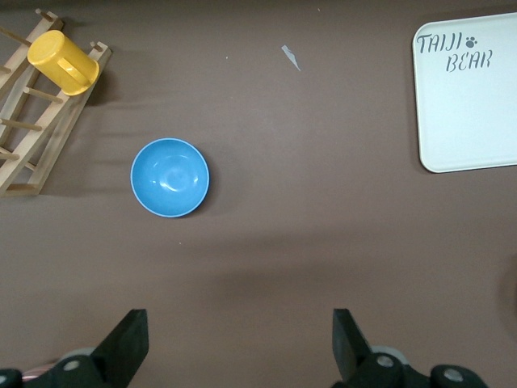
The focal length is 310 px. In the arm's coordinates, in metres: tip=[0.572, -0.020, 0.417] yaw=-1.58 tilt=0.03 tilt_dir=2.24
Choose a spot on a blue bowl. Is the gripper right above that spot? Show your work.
Blue bowl: at (170, 170)
Going straight down, the gripper lands at: (261, 206)
Gap right in the image ≈ -0.165 m
Gap up in the image ≈ 0.069 m
Image right, in the arm's axes = (cos(yaw), sin(yaw)) = (cos(-1.58), sin(-1.58)) = (-0.009, -1.000)
Image up, in the arm's axes = (-sin(yaw), cos(yaw)) = (1.000, -0.009)
Move = gap right × image right + gap up × image up = -0.165 × (-0.009, -1.000) + 0.069 × (1.000, -0.009) = (0.070, 0.164) m
New position = tip + move = (0.572, -0.020) + (0.070, 0.164) = (0.642, 0.144) m
Distance to move = √(0.070² + 0.164²) = 0.178 m
Lined up (within 0.02 m)? 0.178 ≥ 0.02, so no
